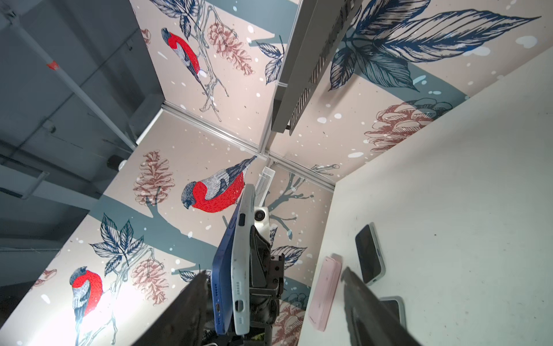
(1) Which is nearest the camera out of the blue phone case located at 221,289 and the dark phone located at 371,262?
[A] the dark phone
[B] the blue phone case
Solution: B
